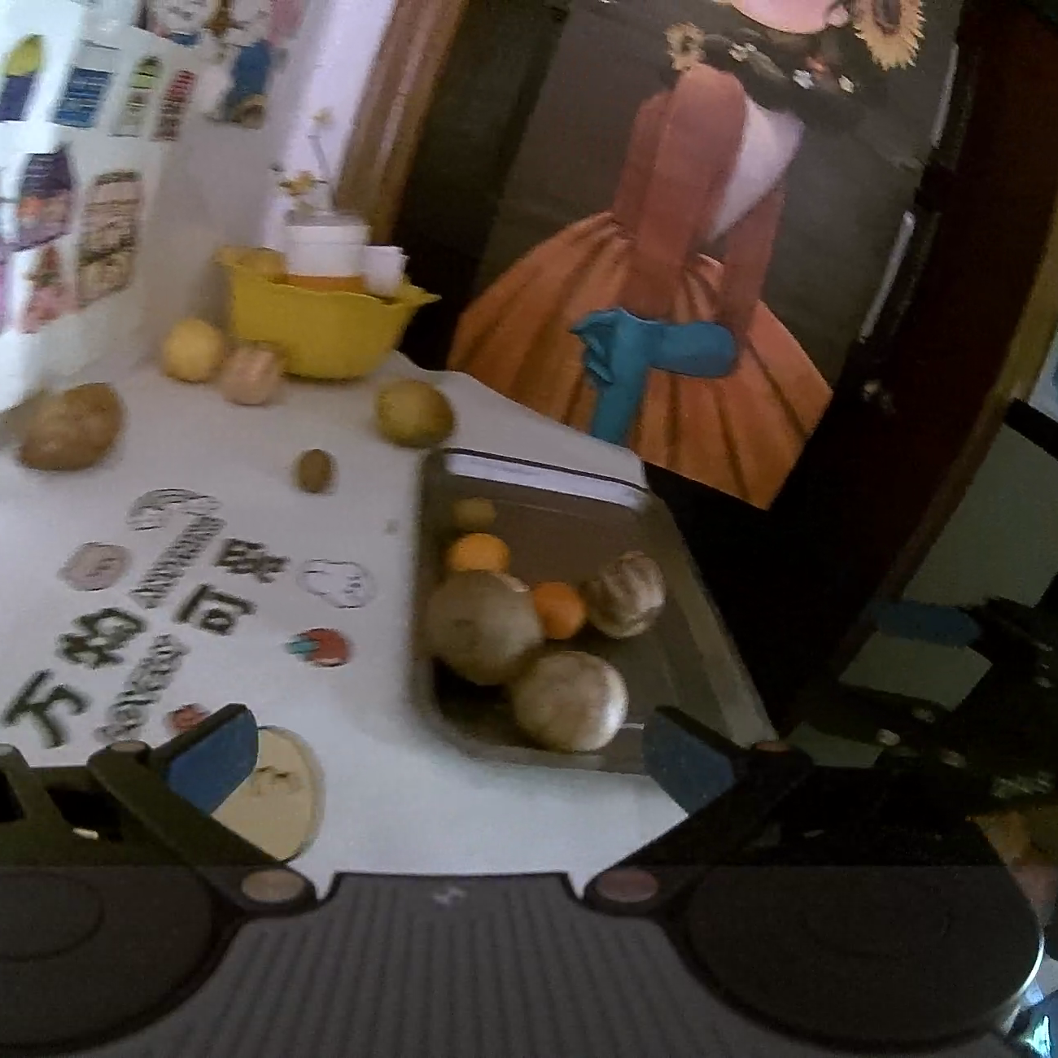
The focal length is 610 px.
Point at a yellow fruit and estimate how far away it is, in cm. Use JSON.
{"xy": [478, 548], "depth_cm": 34.8}
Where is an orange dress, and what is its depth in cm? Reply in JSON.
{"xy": [736, 431], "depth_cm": 88.7}
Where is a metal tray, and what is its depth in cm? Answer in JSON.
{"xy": [564, 523], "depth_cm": 45.6}
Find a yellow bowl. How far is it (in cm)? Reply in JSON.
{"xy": [329, 332], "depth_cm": 50.2}
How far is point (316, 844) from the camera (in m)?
0.202
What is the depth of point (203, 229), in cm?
47.0
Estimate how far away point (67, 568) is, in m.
0.266
